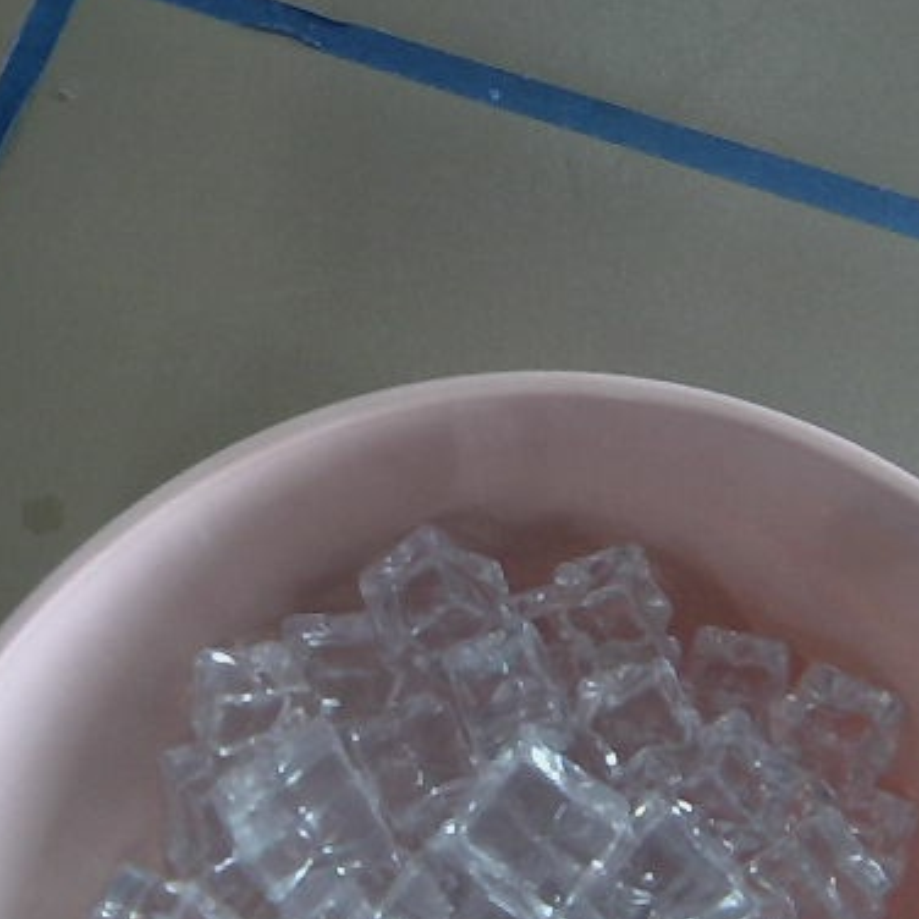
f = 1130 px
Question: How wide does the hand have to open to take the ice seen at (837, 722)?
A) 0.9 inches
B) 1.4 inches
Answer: A) 0.9 inches

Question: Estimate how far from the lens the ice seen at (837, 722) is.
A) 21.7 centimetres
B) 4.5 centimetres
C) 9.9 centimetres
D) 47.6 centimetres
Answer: A) 21.7 centimetres

